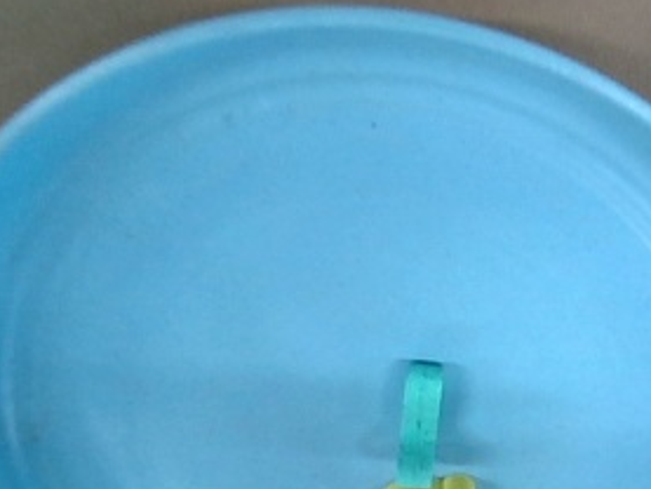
- camera-to-blue plate near (137, 309) distance: 8 inches
- depth at point (264, 146): 8 inches
- sensor-to-point (443, 311) distance: 8 inches
- point (490, 316) z-depth: 8 inches
- camera-to-point (633, 483) distance: 8 inches
